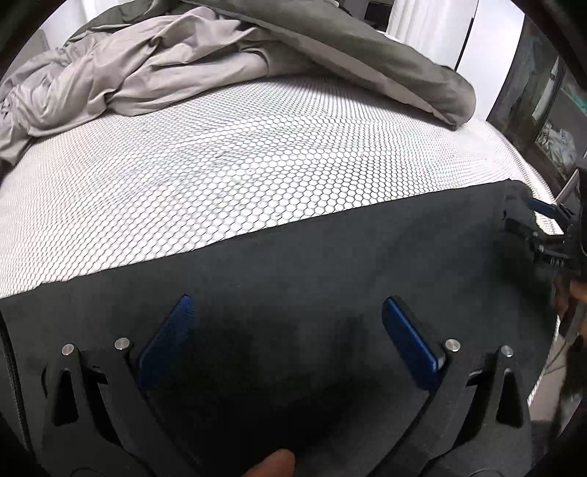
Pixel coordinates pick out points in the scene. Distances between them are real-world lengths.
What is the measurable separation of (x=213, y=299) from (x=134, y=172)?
0.233 meters

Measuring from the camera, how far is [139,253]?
17.9 centimetres

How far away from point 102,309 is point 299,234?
189 millimetres

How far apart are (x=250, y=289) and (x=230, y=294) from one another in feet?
0.052

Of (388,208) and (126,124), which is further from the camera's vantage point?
(126,124)

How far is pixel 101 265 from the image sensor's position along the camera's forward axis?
16.5cm

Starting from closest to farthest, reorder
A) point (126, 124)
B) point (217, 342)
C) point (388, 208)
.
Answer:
point (217, 342)
point (388, 208)
point (126, 124)

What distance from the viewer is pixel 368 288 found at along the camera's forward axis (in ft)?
0.567

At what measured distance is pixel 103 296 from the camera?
14.3 cm

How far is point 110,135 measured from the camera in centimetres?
30.1

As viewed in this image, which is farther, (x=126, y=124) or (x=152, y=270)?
(x=126, y=124)

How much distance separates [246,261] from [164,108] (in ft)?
1.329

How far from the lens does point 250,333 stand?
0.480 ft

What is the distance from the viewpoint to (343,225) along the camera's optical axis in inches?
8.21

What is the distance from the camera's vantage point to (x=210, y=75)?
38.6 cm

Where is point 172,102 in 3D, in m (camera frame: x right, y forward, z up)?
(-0.240, 0.361, 0.286)

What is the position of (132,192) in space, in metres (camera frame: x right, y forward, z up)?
(-0.191, 0.226, 0.059)

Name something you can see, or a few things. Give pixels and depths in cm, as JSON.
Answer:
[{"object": "black pants", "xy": [293, 279], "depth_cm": 17.3}]
